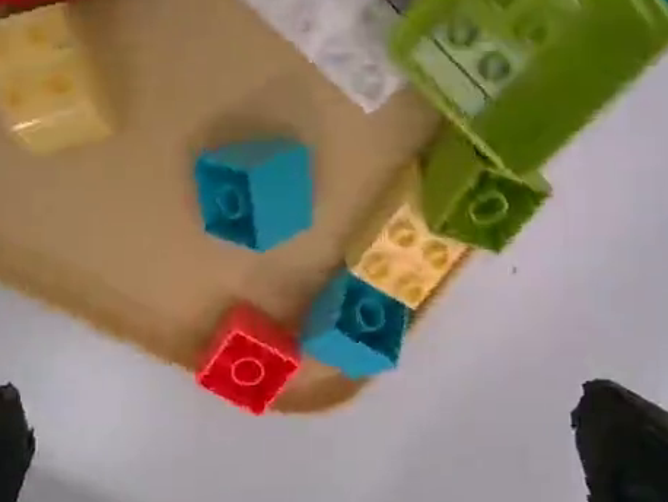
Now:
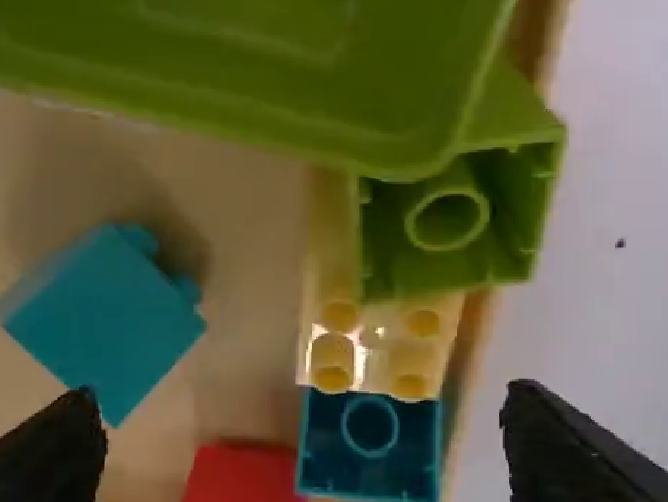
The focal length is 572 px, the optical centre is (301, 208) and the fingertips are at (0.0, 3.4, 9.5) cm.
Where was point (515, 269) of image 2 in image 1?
[493, 246]
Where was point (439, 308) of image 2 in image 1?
[450, 255]
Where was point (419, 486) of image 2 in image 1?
[386, 355]
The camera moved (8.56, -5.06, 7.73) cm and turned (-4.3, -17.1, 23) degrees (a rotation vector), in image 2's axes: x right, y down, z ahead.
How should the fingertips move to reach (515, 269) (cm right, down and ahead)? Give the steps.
In image 1: (493, 246)
Lens distortion: small
With the camera's turn undone = (493, 246) rotated by (4.3, 17.1, -23) degrees = (698, 77)
Disparity in y = 77 − 269 = -192 px
Pixels from centre = 77 − 208 = -131 px
Depth = (focal length × move down − pixels from centre × move ahead) ÷ disparity = (572 × (-5.06) − (-131) × 7.73) ÷ (-192) = (-2894.32 − (-1012.63)) ÷ (-192) = -1881.69 ÷ (-192) = 9.8 cm
Right of the camera = (x − centre x) × depth ÷ focal length = (515 − 301) × 9.8 ÷ 572 = 3.7 cm
Down from the camera = (y − centre y) × depth ÷ focal length = (269 − 208) × 9.8 ÷ 572 = 1.0 cm
Offset = (right, down, depth) − fingertips = (3.7, 1.0, 9.8) − (0.0, 3.4, 9.5) = (3.7, -2.4, 0.3) cm
Would the fingertips close on that exact spot? no
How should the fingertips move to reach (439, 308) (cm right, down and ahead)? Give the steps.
In image 1: (450, 255)
Lens distortion: small
With the camera's turn undone = (450, 255) rotated by (4.3, 17.1, -23) degrees = (648, 109)
Disparity in x = 648 − 439 = 209 px
Pixels from centre = 648 − 301 = 347 px
Depth = (focal length × move right − pixels from centre × move ahead) ÷ disparity = (572 × 8.56 − 347 × 7.73) ÷ 209 = (4896.32 − 2682.31) ÷ 209 = 2214.01 ÷ 209 = 10.6 cm
Right of the camera = (x − centre x) × depth ÷ focal length = (439 − 301) × 10.6 ÷ 572 = 2.6 cm
Down from the camera = (y − centre y) × depth ÷ focal length = (308 − 208) × 10.6 ÷ 572 = 1.9 cm
Offset = (right, down, depth) − fingertips = (2.6, 1.9, 10.6) − (0.0, 3.4, 9.5) = (2.6, -1.5, 1.1) cm
Would the fingertips close on that exact spot? no
